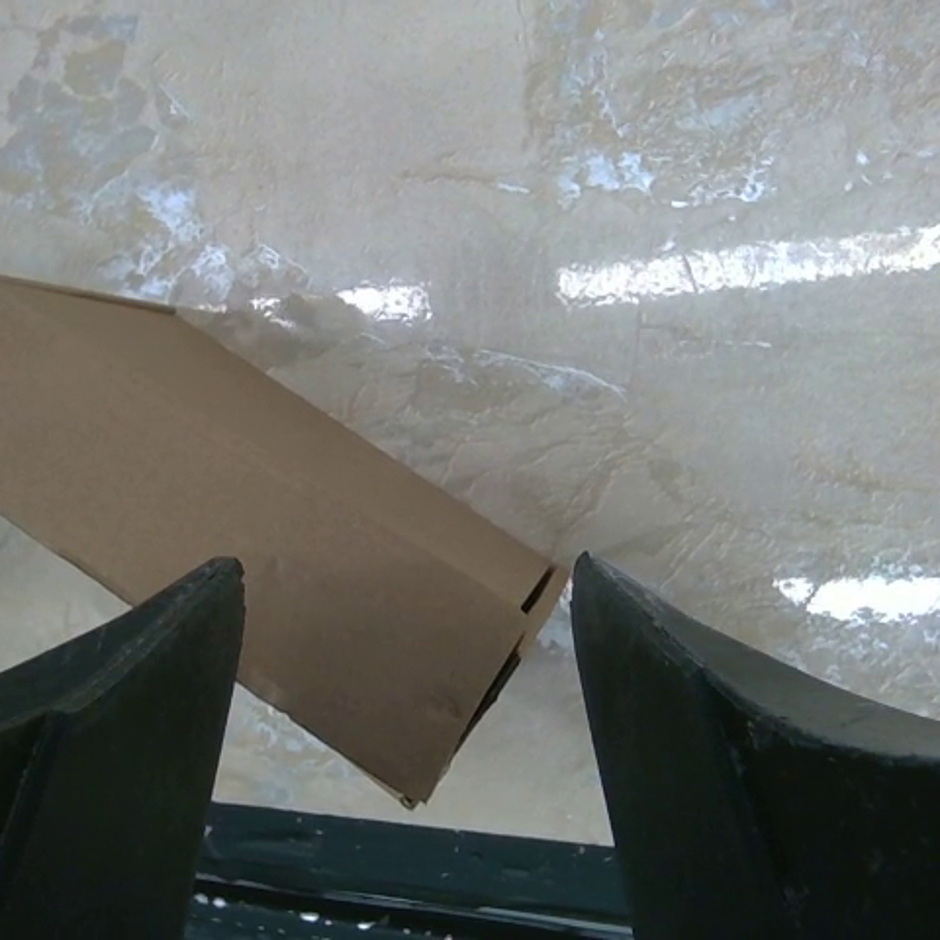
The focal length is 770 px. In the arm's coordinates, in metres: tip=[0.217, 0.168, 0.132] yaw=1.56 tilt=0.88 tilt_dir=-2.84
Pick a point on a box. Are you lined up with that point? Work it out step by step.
Box: pixel (149, 455)
Spot straight below the gripper: (454, 551)
Error right in the image ≈ -0.070 m
Error up in the image ≈ 0.022 m
Image right, in the arm's axes = (cos(yaw), sin(yaw)) = (cos(1.56), sin(1.56)) = (0.011, 1.000)
Image up, in the arm's axes = (-sin(yaw), cos(yaw)) = (-1.000, 0.011)
Move = error right × image right + error up × image up = -0.070 × (0.011, 1.000) + 0.022 × (-1.000, 0.011) = (-0.023, -0.070) m
Target = tip + move = (0.217, 0.168) + (-0.023, -0.070) = (0.194, 0.098) m
Distance to move = √((-0.023)² + (-0.070)²) = 0.074 m
Lined up (within 0.02 m)? 0.074 ≥ 0.02, so no
